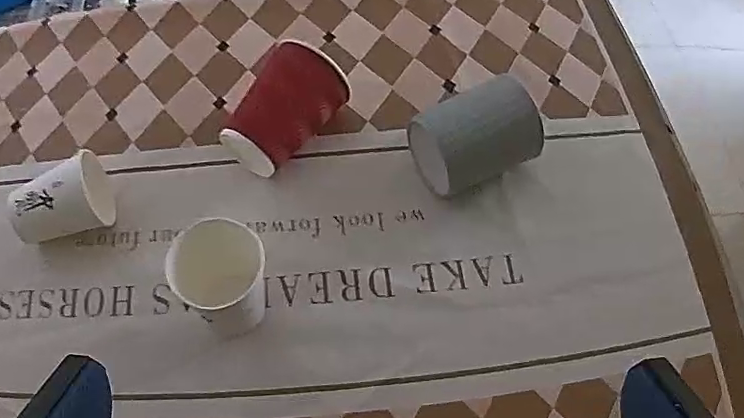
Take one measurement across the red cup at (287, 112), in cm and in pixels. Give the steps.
True size ≈ 7.2 cm
Opposite edges: (253, 83), (314, 135)
Apparent size = √((314 - 253)² + (135 - 83)²) = 80 px
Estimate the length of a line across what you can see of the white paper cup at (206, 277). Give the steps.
True size ≈ 7.2 cm
Opposite edges: (167, 278), (263, 276)
Apparent size = √((263 - 167)² + (278 - 276)²) = 96 px
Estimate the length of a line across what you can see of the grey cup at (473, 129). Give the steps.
True size ≈ 8.0 cm
Opposite edges: (457, 94), (495, 177)
Apparent size = √((495 - 457)² + (177 - 94)²) = 91 px
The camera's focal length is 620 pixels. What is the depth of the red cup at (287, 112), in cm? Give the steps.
Depth = focal length × true size / apparent size = 620 × 7.2 / 80 = 55.8 cm
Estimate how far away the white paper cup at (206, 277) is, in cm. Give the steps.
Depth = focal length × true size / apparent size = 620 × 7.2 / 96 = 46.5 cm
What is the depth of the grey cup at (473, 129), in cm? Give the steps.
Depth = focal length × true size / apparent size = 620 × 8.0 / 91 = 54.5 cm
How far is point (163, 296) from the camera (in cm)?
50.7
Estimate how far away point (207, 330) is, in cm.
49.2
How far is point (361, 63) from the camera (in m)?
0.649
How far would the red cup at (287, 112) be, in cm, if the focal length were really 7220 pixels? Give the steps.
Depth = focal length × true size / apparent size = 7220 × 7.2 / 80 = 649.8 cm
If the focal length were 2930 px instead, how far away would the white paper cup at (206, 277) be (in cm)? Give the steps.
Depth = focal length × true size / apparent size = 2930 × 7.2 / 96 = 219.8 cm
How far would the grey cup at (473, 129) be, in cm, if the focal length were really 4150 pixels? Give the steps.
Depth = focal length × true size / apparent size = 4150 × 8.0 / 91 = 364.8 cm
